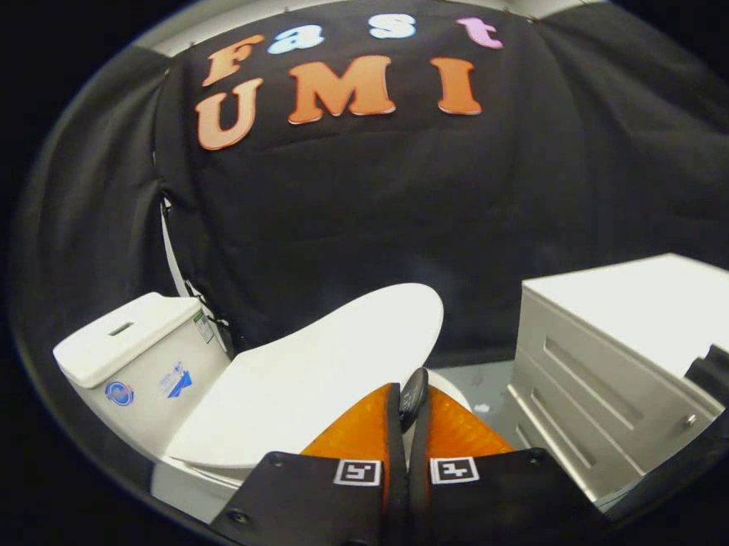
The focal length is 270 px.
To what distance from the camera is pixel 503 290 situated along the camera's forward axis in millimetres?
940

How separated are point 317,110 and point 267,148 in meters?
0.248

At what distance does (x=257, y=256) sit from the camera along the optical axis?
3.444ft

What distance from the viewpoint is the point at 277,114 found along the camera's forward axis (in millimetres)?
821

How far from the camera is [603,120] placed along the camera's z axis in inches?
22.90

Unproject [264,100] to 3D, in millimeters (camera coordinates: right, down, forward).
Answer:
(-445, -782, 807)

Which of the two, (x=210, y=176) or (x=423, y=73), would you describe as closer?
(x=423, y=73)

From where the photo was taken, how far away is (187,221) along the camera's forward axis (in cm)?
109.5

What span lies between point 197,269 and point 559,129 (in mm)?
1737

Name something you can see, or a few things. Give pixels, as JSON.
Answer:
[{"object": "white drawer cabinet", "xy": [615, 367]}, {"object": "toilet lid", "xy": [315, 375]}, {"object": "tank", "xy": [139, 359]}]

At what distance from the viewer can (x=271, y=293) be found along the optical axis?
1105 mm

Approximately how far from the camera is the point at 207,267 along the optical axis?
3.750 feet

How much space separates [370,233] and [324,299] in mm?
358

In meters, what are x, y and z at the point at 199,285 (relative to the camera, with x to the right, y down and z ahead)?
(-0.848, 0.073, 1.182)

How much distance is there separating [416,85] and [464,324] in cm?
107.3

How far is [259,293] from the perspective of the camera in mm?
1116
